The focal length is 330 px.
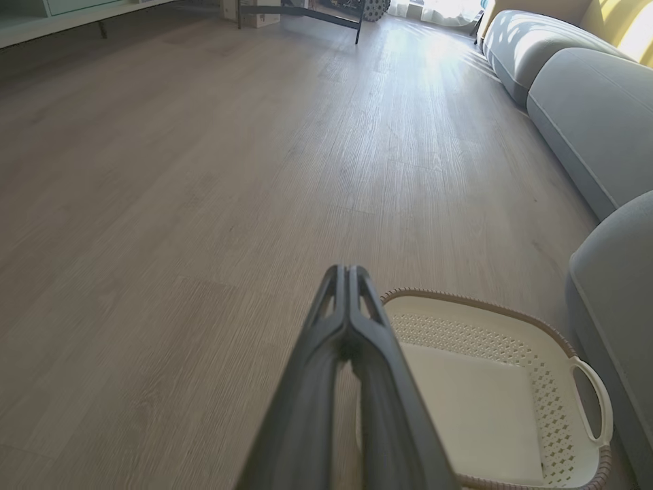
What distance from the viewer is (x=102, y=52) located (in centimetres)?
143.9

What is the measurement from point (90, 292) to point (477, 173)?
111.5 cm

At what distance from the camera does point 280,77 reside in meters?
1.506

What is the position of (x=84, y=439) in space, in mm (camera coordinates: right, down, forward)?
(-315, 255, 454)

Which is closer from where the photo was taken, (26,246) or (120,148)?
(26,246)

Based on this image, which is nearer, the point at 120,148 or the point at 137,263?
the point at 137,263

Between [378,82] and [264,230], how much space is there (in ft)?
4.082

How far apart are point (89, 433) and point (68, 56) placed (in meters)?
1.553

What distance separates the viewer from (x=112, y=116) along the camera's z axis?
107.5cm

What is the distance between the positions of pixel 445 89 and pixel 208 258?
1635 millimetres

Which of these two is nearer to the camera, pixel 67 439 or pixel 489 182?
pixel 67 439

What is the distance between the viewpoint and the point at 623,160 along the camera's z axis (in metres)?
0.853

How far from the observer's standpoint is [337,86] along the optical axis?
1520 mm

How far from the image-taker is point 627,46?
5.299ft

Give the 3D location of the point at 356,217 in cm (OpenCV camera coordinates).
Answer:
(7.6, -7.2, 85.4)

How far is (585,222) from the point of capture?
0.981 m

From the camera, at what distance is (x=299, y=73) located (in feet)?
5.187

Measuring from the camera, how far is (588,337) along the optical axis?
0.562 metres

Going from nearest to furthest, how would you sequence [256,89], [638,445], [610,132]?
[638,445] → [610,132] → [256,89]

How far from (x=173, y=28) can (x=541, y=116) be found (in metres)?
1.953

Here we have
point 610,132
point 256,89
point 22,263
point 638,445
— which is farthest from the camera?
point 256,89

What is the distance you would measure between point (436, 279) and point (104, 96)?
124.0 cm

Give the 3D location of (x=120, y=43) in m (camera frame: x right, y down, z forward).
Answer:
(-0.945, -0.922, 1.541)
